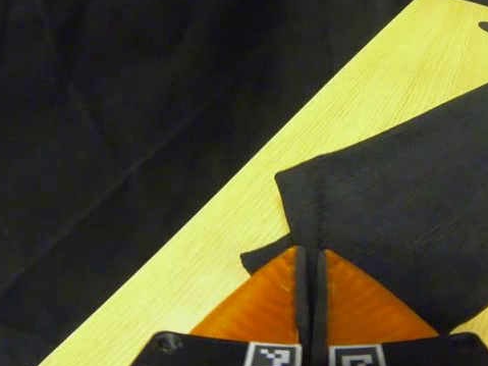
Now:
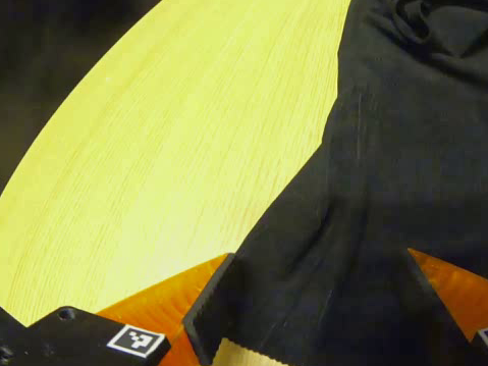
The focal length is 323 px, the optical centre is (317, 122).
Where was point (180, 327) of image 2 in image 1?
on the gripper
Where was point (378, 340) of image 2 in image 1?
on the gripper
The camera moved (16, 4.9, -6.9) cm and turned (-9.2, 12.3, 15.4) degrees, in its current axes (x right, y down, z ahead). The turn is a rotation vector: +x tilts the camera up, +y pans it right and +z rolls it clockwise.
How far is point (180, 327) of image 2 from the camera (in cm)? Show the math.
Match in image 1: it moves with the camera, so can't triangulate
Depth ≈ 7.4 cm
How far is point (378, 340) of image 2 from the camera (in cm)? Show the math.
Match in image 1: it moves with the camera, so can't triangulate
Depth ≈ 10.8 cm
